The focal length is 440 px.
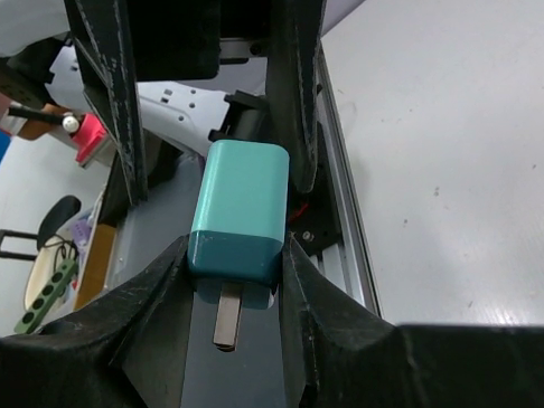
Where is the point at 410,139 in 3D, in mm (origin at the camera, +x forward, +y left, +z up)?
(481, -149, 71)

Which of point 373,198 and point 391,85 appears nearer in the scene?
point 373,198

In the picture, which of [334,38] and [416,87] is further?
[334,38]

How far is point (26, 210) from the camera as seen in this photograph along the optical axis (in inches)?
85.80

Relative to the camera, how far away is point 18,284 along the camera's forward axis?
1756mm

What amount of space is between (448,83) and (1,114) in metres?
0.873

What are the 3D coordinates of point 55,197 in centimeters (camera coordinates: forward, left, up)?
(224.4, 113.4, 3.5)

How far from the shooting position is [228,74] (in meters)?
0.759

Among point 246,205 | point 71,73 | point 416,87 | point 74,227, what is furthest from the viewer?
point 74,227

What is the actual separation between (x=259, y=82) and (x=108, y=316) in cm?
73.6

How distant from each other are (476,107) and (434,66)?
0.091 metres

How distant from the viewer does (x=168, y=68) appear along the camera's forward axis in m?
0.190

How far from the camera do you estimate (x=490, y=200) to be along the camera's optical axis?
383 mm

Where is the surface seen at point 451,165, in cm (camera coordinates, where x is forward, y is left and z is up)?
(42.7, -17.2, 3.7)

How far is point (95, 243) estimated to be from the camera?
117.6cm

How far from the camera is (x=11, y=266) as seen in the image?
1.853 m

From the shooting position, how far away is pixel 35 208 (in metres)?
2.178

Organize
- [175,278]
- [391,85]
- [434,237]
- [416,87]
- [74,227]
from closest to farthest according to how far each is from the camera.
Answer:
1. [175,278]
2. [434,237]
3. [416,87]
4. [391,85]
5. [74,227]

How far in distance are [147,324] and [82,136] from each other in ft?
4.774

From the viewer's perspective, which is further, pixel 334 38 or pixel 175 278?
pixel 334 38

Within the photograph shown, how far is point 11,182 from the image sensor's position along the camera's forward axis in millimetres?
2343

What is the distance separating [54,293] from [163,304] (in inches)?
53.06

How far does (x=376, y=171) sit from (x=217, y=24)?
34.5cm
